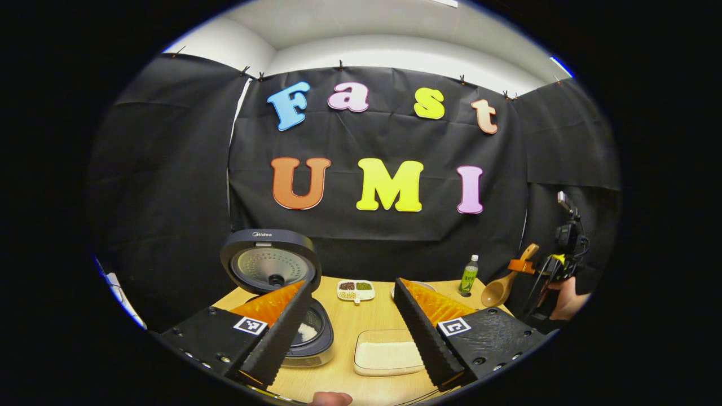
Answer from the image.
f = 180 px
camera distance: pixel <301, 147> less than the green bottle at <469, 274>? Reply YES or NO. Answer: NO.
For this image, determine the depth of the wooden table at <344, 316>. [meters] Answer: 0.474 m.
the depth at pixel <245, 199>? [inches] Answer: 32.8 in.
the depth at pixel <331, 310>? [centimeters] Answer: 49.6 cm.
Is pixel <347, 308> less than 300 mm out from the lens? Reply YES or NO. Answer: NO.
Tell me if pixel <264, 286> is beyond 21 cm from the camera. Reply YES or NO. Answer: YES.
